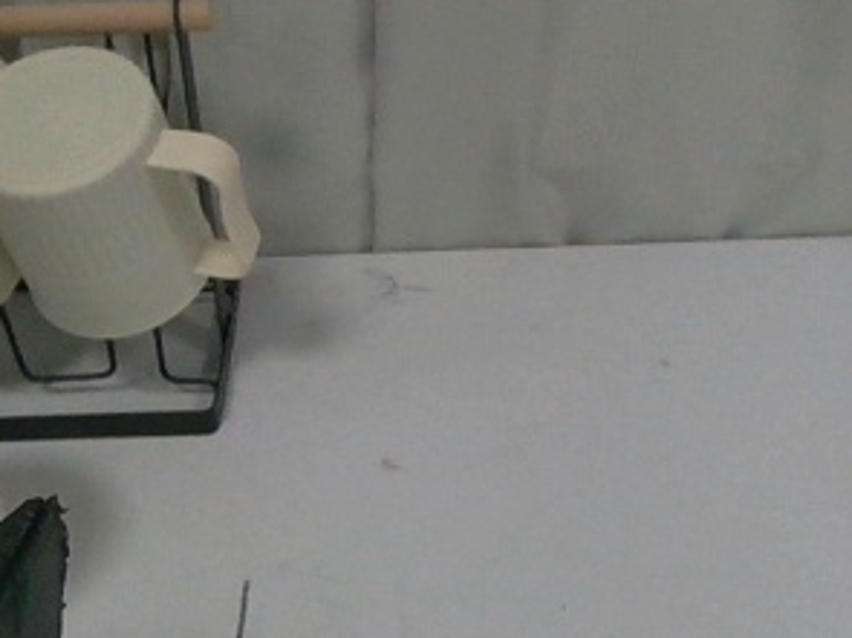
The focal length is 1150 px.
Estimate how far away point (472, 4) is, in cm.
53.3
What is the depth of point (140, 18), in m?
0.483
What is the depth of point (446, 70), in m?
0.558
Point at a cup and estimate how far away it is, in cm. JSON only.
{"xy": [82, 174], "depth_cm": 41.2}
